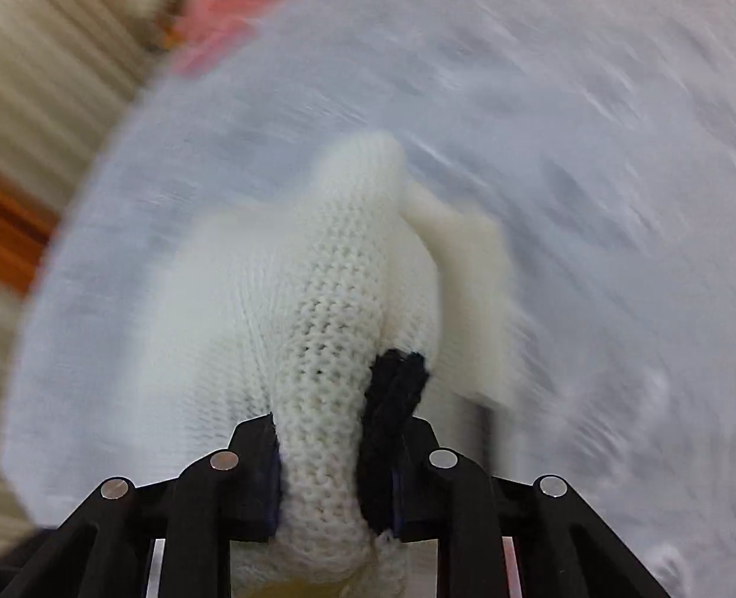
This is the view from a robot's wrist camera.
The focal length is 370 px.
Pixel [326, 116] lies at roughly 35.5 cm from the camera.
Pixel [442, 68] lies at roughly 32.1 cm from the camera.
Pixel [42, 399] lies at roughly 38.3 cm from the camera.
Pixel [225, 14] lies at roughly 87.2 cm from the camera.
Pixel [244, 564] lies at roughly 7.1 cm from the camera.
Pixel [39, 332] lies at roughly 48.5 cm from the camera.
